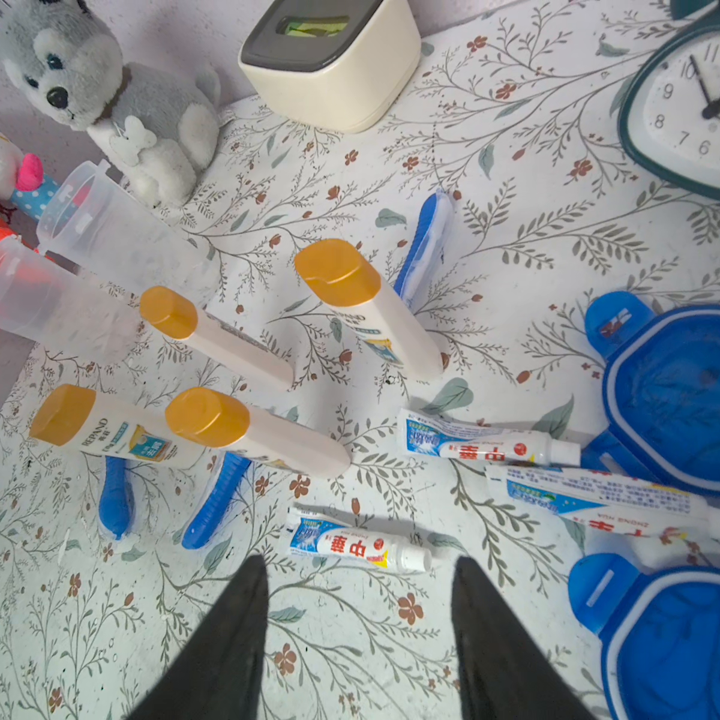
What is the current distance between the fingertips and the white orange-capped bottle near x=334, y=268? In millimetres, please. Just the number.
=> 121
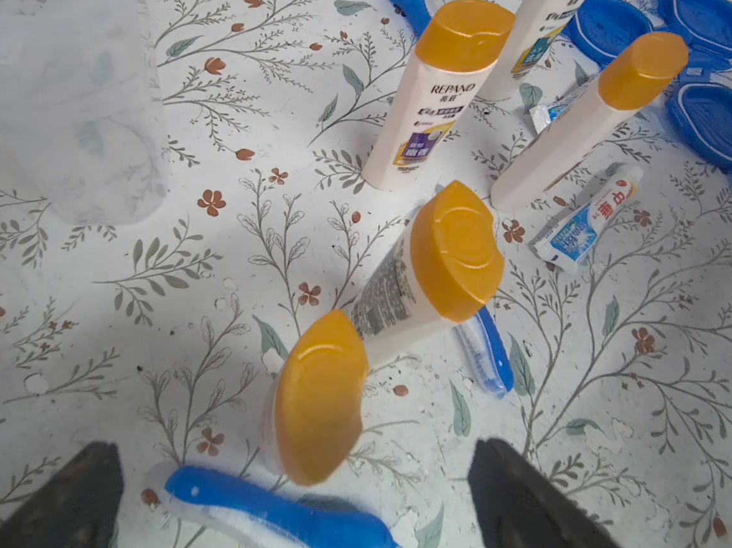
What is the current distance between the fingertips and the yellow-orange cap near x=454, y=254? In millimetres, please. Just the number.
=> 71
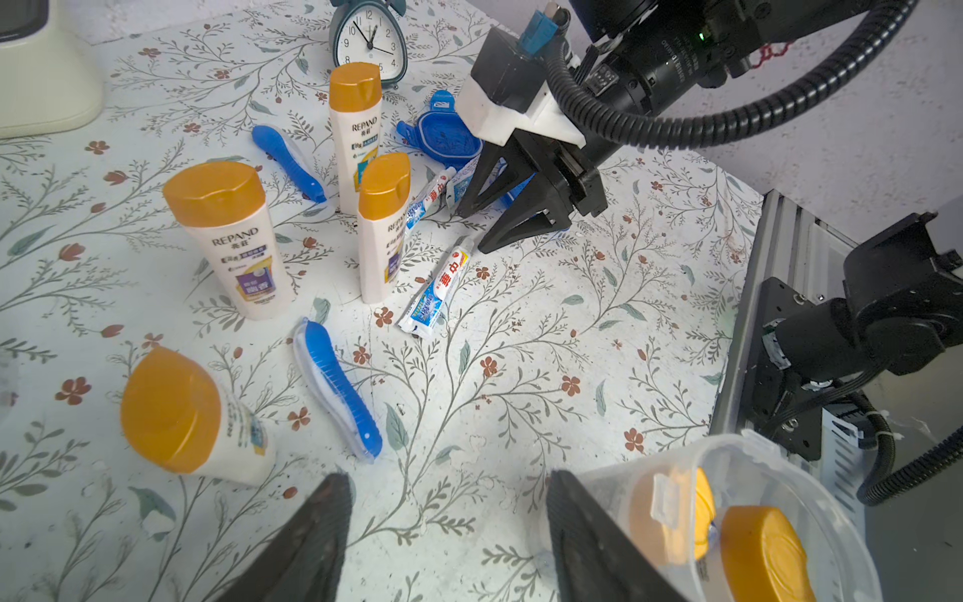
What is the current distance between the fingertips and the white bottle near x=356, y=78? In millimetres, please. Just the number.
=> 244
